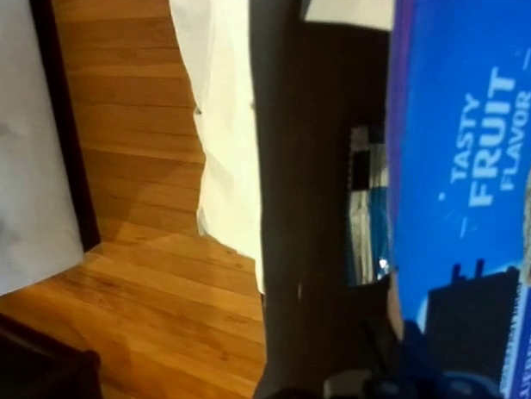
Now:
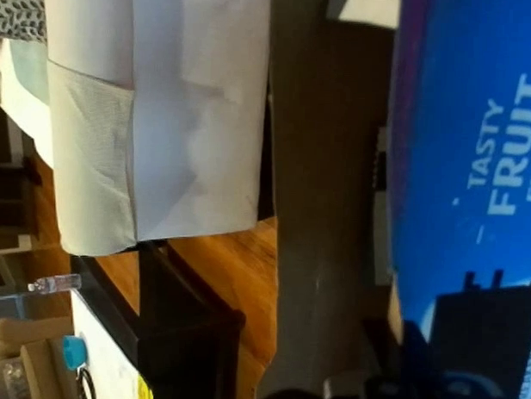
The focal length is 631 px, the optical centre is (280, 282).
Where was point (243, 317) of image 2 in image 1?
[96, 356]
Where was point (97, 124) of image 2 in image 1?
out of view
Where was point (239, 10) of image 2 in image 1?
out of view
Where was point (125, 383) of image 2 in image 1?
out of view
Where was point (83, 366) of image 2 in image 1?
out of view
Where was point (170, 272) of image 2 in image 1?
out of view
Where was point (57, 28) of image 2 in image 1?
out of view
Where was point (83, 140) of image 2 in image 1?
out of view
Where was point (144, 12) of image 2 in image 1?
out of view
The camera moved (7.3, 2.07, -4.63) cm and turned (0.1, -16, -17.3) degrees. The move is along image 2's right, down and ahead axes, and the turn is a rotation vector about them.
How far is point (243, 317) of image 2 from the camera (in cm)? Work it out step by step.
Same point in image 1: (96, 356)
Lens distortion: small
Without the rotation = (96, 356) rotated by (-0.1, 16, 17.3) degrees = (262, 324)
Disparity in x = 262 - 243 = 19 px
Pixels from centre = 262 - 280 = -18 px
Depth = (focal length · move right - pixels from centre · move ahead) / disparity = (631 · 7.3 - (-18) · (-4.63)) / 19 = (4606.3 - 83.34) / 19 = 4522.96 / 19 = 238.1 cm
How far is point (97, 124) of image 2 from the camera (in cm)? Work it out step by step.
Same point in image 1: out of view, so can't triangulate
Depth by eye ≈ 152.8 cm
